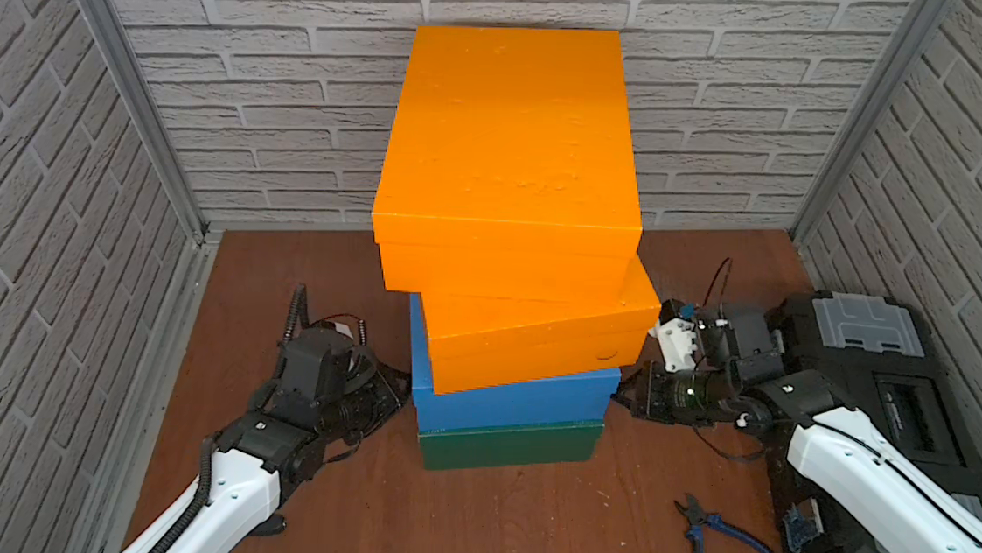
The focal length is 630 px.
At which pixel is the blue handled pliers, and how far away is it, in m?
(698, 518), 0.872 m
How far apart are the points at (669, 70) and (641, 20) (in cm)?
10.6
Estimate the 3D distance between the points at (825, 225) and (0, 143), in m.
1.311
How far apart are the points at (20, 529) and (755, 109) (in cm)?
124.2
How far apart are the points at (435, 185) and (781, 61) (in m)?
0.712
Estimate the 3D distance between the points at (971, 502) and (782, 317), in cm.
30.8
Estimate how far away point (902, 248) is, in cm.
98.2
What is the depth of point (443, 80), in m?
0.717
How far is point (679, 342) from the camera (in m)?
0.756
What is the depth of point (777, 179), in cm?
118.7
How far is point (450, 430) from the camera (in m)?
0.835
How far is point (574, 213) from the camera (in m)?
0.588
